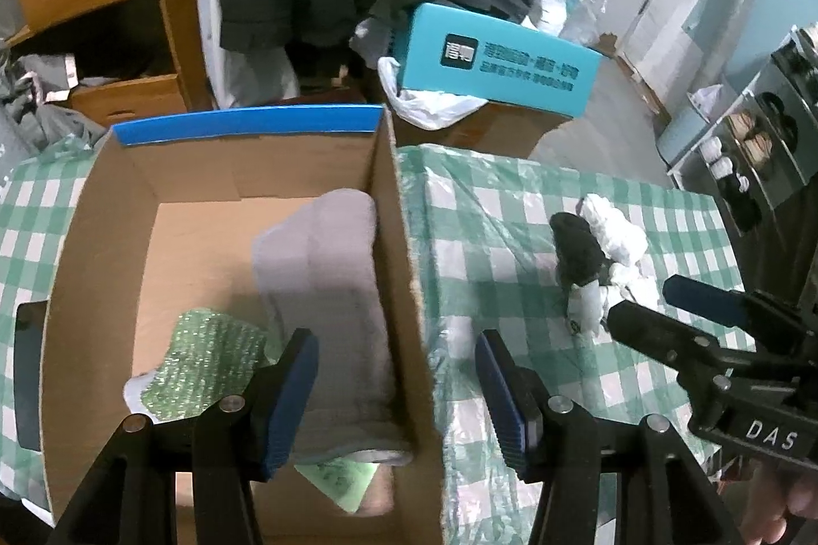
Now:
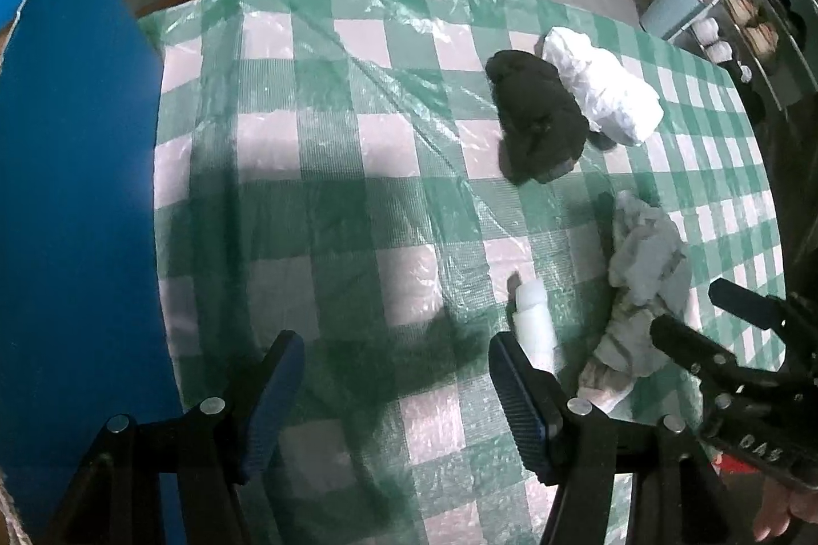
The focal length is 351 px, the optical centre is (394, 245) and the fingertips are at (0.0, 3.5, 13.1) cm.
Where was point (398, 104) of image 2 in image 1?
[507, 243]
